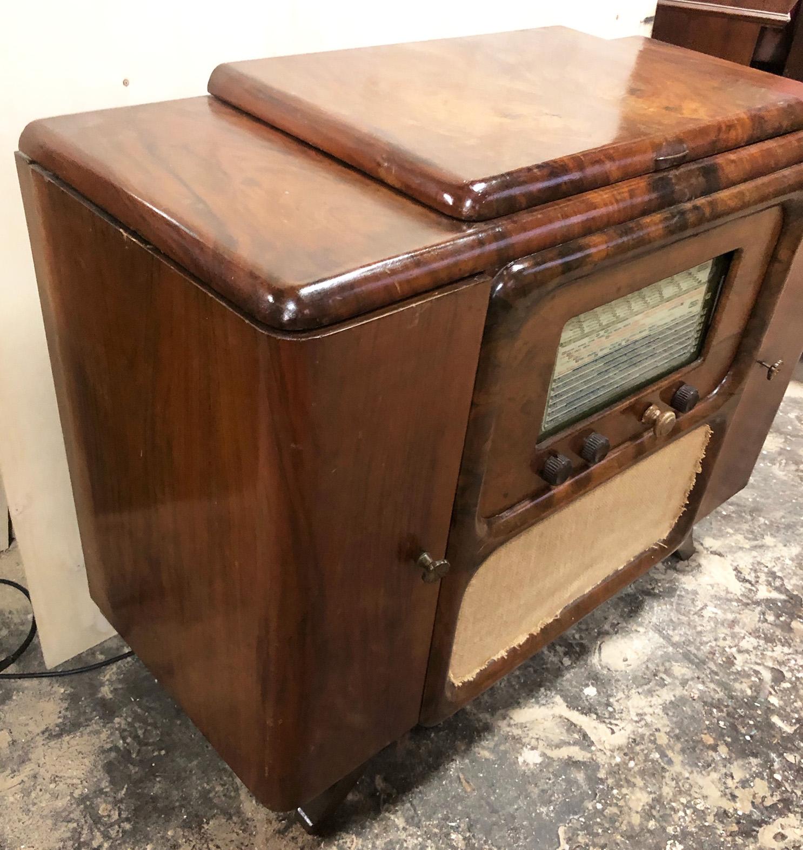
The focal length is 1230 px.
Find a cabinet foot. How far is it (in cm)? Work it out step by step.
Position in the image: (326, 802)
Edge pixels: (302, 825), (365, 765)
Size in pixels = sqrt((365 - 302)^2 + (825 - 765)^2) = 87 px
Actual size: about 10.9 cm
Distance from the camera = focal length * actual size / size in pixels = 1230 * 10.9 / 87 = 154.1 cm
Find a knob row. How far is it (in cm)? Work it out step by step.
Position in the image: (603, 444)
Edge pixels: (542, 477), (698, 393)
Size in pixels = sqrt((698 - 542)^2 + (477 - 393)^2) = 177 px
Actual size: about 20.6 cm
Distance from the camera = focal length * actual size / size in pixels = 1230 * 20.6 / 177 = 143.2 cm
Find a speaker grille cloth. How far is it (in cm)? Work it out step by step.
Position in the image: (572, 553)
Edge pixels: (449, 663), (709, 436)
Size in pixels = sqrt((709 - 449)^2 + (663 - 436)^2) = 345 px
Actual size: about 45.5 cm
Distance from the camera = focal length * actual size / size in pixels = 1230 * 45.5 / 345 = 162.2 cm
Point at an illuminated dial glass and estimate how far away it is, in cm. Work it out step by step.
Position in the image: (631, 343)
Edge pixels: (541, 426), (727, 267)
Size in pixels = sqrt((727 - 541)^2 + (426 - 267)^2) = 245 px
Actual size: about 28.8 cm
Distance from the camera = focal length * actual size / size in pixels = 1230 * 28.8 / 245 = 144.6 cm
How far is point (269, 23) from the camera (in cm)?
149.4
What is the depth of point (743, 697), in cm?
180.4
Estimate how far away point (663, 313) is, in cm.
148.1
